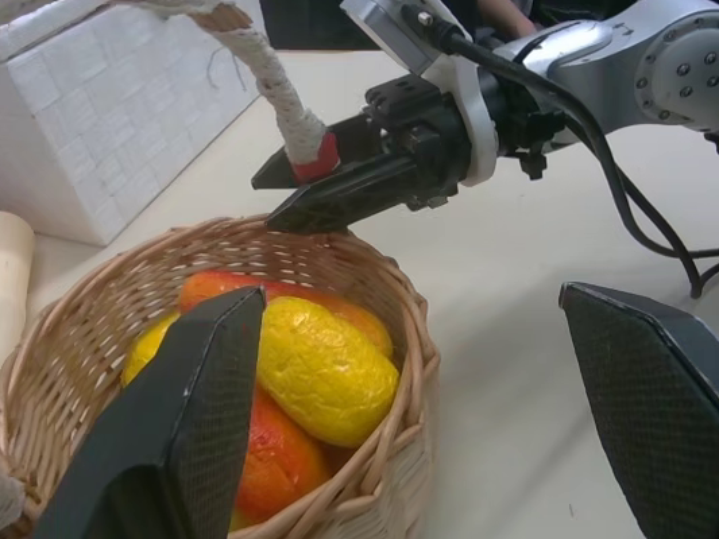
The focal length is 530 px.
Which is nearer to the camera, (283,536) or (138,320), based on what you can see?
(283,536)

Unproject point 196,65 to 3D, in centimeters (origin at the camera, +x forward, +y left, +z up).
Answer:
(50.7, 15.7, 19.7)

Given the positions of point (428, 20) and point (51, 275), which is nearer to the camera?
point (428, 20)

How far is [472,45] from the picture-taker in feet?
0.672

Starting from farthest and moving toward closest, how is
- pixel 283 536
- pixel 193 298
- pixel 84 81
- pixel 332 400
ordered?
pixel 84 81
pixel 193 298
pixel 332 400
pixel 283 536

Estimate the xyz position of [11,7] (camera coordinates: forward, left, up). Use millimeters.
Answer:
(123, 82, 62)

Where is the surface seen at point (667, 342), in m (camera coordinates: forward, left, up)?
(0.072, -0.042, -0.010)

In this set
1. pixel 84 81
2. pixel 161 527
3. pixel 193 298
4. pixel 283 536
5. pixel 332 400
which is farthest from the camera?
pixel 84 81

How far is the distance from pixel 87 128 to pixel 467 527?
39.4 cm

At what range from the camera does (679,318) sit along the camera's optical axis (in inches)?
3.00

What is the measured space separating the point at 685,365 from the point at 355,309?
0.717 feet

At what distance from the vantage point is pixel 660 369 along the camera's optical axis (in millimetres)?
72

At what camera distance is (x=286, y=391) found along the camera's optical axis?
0.760ft

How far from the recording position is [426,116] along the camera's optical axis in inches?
9.36

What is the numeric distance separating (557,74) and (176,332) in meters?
0.222

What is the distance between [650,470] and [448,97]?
0.644 feet

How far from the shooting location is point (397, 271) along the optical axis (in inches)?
10.32

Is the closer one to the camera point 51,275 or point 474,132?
point 474,132

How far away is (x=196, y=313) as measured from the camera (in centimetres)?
8.3

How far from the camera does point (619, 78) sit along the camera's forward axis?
241mm

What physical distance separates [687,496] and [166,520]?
0.063 meters

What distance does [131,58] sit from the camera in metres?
0.432

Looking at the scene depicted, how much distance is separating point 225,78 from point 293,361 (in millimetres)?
420
